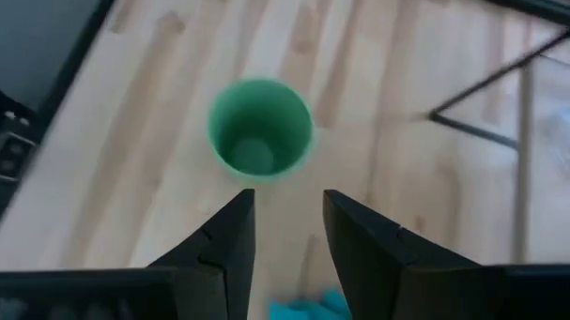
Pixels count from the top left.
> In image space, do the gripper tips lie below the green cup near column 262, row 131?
yes
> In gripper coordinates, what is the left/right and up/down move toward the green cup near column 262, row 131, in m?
left 0.017 m / down 0.048 m
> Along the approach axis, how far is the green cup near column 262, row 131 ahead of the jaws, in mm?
about 238 mm
